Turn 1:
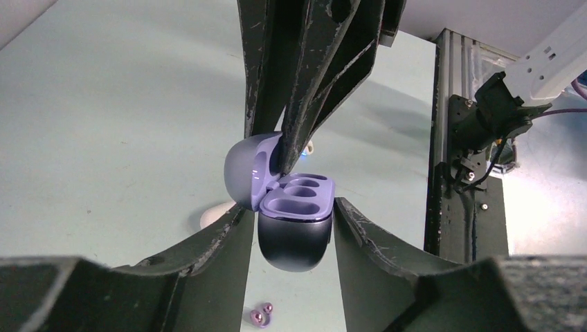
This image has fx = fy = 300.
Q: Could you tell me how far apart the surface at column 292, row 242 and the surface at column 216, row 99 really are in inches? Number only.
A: 16.8
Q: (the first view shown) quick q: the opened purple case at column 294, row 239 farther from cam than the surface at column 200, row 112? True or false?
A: False.
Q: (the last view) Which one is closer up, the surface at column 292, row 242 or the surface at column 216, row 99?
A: surface at column 292, row 242
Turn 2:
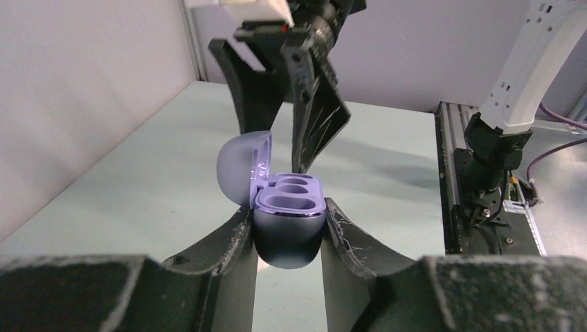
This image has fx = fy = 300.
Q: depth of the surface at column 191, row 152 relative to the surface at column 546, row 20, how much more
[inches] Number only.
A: 11.5
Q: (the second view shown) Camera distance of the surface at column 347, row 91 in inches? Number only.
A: 33.9
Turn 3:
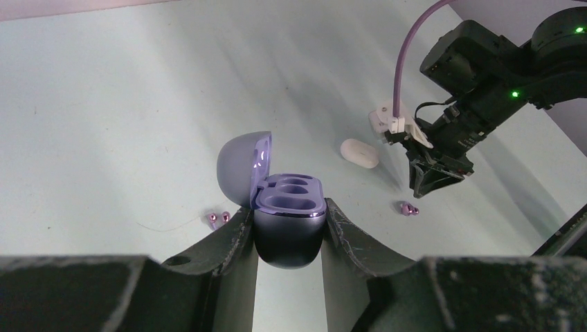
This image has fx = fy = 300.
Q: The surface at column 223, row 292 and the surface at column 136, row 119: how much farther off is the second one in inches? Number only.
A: 14.2
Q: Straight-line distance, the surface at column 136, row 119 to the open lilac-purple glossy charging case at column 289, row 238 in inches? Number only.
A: 16.0
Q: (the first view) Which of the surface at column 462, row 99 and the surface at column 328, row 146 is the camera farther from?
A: surface at column 462, row 99
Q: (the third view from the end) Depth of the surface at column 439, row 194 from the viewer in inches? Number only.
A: 19.3
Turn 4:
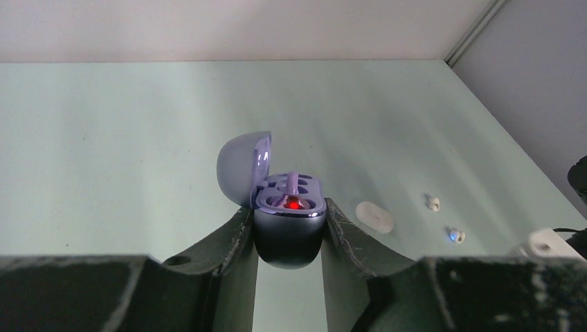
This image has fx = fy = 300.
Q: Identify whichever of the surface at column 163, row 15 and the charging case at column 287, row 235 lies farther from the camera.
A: surface at column 163, row 15
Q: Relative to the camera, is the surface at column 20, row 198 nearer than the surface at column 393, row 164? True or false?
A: True.
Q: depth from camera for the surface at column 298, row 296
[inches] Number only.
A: 15.8
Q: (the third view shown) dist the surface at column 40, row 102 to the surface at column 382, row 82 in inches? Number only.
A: 22.2
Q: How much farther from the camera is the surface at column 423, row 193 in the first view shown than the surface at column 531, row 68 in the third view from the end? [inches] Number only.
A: 3.5
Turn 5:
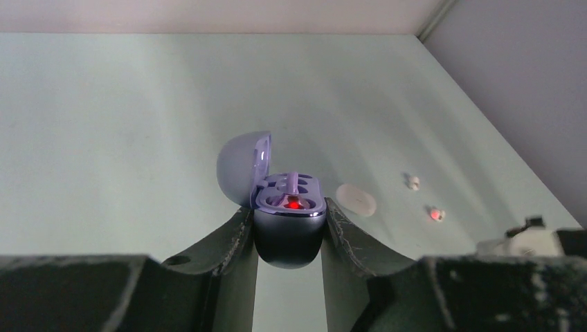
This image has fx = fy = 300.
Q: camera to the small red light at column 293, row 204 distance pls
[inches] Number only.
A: 4.2
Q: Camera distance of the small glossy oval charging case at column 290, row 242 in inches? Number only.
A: 4.2
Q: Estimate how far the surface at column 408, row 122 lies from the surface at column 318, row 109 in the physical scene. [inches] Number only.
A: 8.4
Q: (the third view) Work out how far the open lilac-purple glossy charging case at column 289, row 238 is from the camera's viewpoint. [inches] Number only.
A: 4.2
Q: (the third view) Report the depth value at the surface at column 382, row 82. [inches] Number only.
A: 23.5
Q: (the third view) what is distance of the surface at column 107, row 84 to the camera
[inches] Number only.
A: 17.4
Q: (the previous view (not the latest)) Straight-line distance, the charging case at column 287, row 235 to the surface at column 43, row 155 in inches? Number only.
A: 18.3
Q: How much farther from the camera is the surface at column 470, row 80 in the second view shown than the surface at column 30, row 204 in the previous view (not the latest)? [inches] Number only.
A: 14.9
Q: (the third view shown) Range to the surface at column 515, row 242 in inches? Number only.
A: 20.3
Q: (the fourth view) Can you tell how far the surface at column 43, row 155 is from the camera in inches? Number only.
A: 16.2
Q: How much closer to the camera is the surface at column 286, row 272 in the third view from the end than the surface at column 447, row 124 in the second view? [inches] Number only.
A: 13.4
